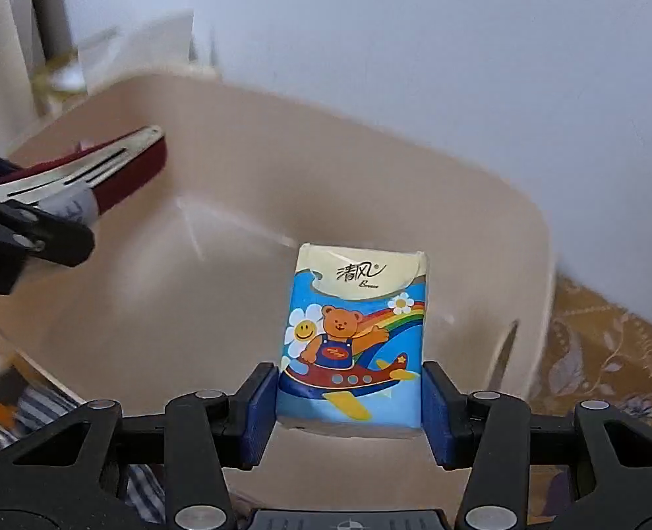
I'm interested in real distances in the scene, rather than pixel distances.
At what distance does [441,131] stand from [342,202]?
0.10m

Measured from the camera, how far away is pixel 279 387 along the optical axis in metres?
0.12

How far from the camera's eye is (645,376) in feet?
0.99

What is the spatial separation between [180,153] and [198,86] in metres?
0.05

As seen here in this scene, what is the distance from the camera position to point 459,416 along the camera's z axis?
0.301 feet

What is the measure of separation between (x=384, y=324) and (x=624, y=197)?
258 millimetres

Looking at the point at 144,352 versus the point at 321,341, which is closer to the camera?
the point at 321,341

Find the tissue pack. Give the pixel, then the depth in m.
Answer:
(352, 336), 0.129 m

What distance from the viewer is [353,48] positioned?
0.32 m

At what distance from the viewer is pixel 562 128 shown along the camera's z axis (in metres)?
0.28

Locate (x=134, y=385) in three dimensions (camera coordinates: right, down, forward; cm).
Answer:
(-11.3, 7.1, 26.5)

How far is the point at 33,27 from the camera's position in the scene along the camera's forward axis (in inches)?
18.43

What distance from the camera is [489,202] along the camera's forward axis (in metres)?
0.24

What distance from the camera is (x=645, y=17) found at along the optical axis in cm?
20.9

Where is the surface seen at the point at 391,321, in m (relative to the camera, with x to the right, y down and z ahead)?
(0.017, 0.015, 0.130)

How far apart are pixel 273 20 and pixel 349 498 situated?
32.3cm

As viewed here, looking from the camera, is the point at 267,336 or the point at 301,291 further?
the point at 267,336
